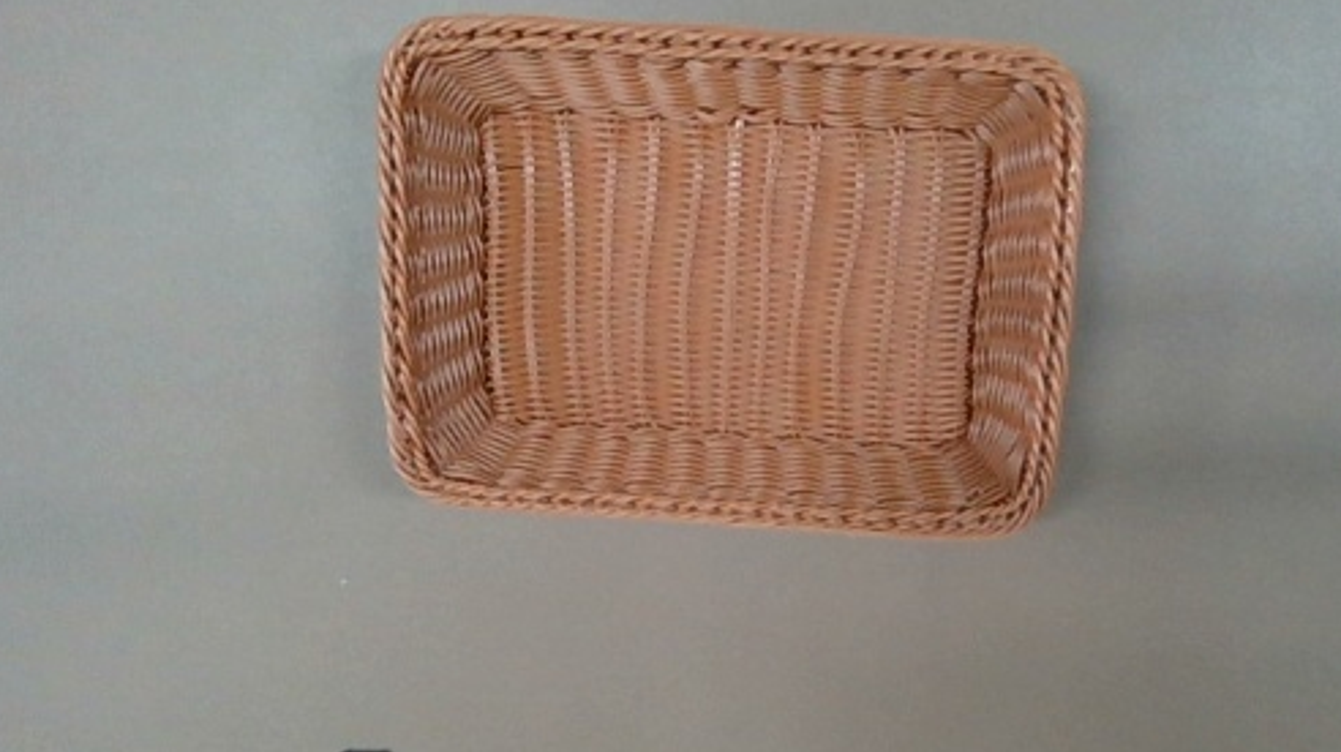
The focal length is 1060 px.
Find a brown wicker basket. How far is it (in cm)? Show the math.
Position in the image: (720, 273)
Endpoints: (382, 254), (1073, 296)
Size in the image = sqrt((1073 - 382)^2 + (296 - 254)^2) = 692 px
Physical size ≈ 34.5 cm
Distance from the camera = focal length * physical size / size in the image = 1060 * 34.5 / 692 = 52.8 cm
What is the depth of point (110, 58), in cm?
57.2
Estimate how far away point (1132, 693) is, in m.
0.63
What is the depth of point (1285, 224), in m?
0.57
